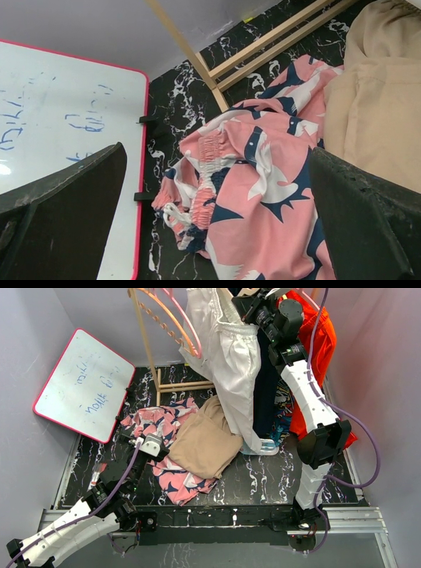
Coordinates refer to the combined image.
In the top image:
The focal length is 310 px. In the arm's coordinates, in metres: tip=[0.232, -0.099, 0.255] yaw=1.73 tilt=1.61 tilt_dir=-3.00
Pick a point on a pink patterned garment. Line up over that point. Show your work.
Pink patterned garment: pixel (258, 182)
Spot straight below the gripper: (314, 260)
Offset right in the picture ≈ -0.045 m
Offset up in the picture ≈ 0.090 m
Picture right, in the arm's axes = (cos(yaw), sin(yaw)) = (cos(1.73), sin(1.73)) = (-0.159, 0.987)
Picture up, in the arm's axes = (-sin(yaw), cos(yaw)) = (-0.987, -0.159)
Move = offset right × picture right + offset up × picture up = -0.045 × (-0.159, 0.987) + 0.090 × (-0.987, -0.159) = (-0.082, -0.059) m
New position = tip + move = (0.232, -0.099) + (-0.082, -0.059) = (0.150, -0.158) m
Distance to move = √((-0.082)² + (-0.059)²) = 0.101 m
Lined up before moving (within 0.02 m)? 0.101 ≥ 0.02, so no
